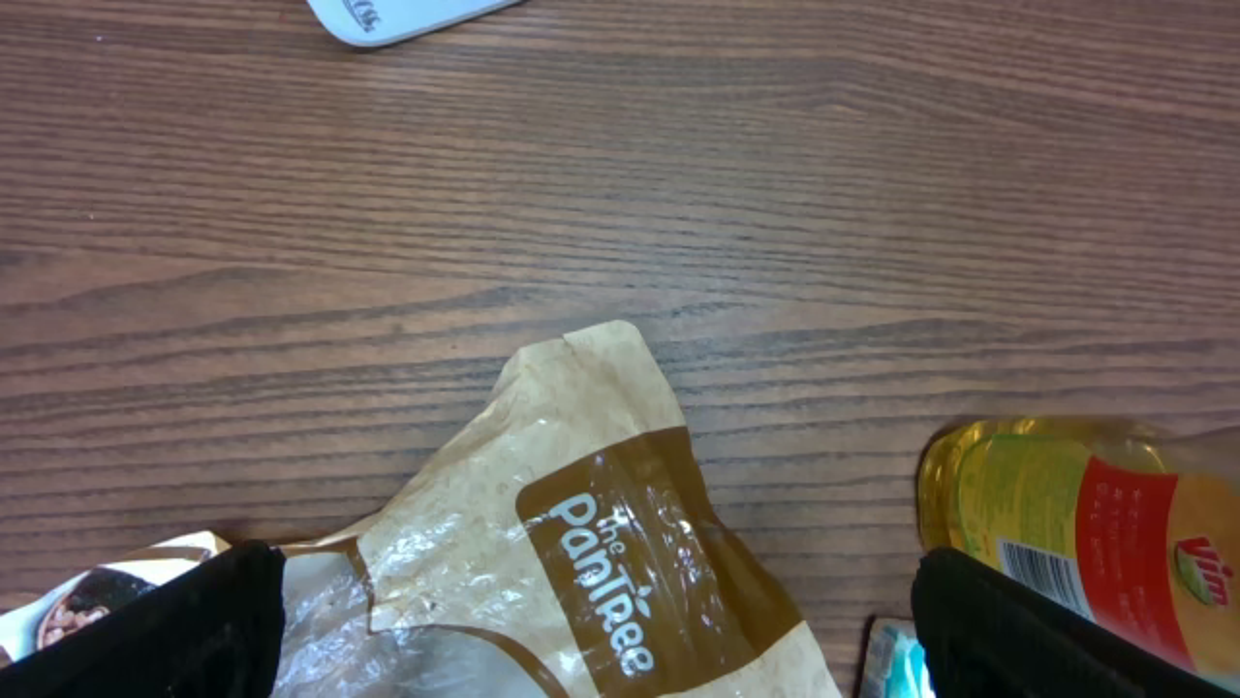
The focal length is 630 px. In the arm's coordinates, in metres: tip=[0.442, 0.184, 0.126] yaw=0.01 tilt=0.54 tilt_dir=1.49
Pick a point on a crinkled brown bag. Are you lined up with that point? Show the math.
Crinkled brown bag: at (620, 524)
Where the gripper would land: (597, 499)
Error right in the image ≈ 0.006 m
Error up in the image ≈ -0.007 m
Image right, in the arm's axes = (cos(yaw), sin(yaw)) = (cos(0.01), sin(0.01)) = (1.000, 0.010)
Image up, in the arm's axes = (-sin(yaw), cos(yaw)) = (-0.010, 1.000)
Move = error right × image right + error up × image up = 0.006 × (1.000, 0.010) + (-0.007) × (-0.010, 1.000) = (0.006, -0.007) m
Target = tip + move = (0.442, 0.184) + (0.006, -0.007) = (0.448, 0.177) m
Length of the move = √(0.006² + (-0.007)²) = 0.009 m
Lined up (within 0.02 m)? 0.009 < 0.02, so yes
